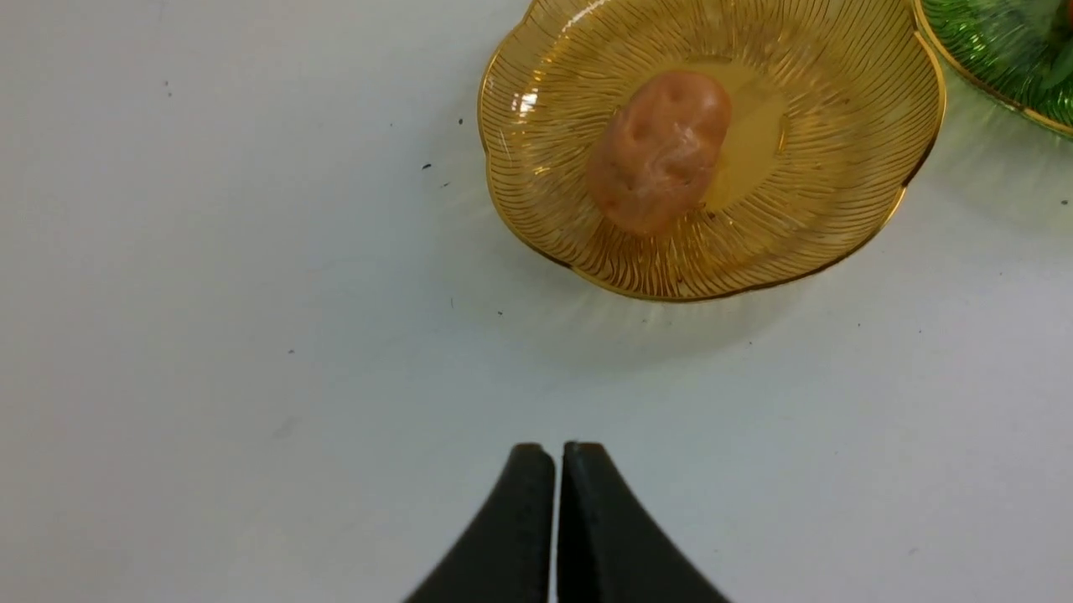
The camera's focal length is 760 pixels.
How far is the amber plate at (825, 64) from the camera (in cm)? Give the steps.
Real span ~ 23.1 cm
Opposite edges: (485, 150), (929, 150)
Apparent span = 929 - 485 = 444 px
Depth = focal length * real span / apparent span = 760 * 23.1 / 444 = 39.5 cm
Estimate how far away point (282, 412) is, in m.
0.457
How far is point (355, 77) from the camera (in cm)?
52.8
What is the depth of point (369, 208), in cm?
49.0
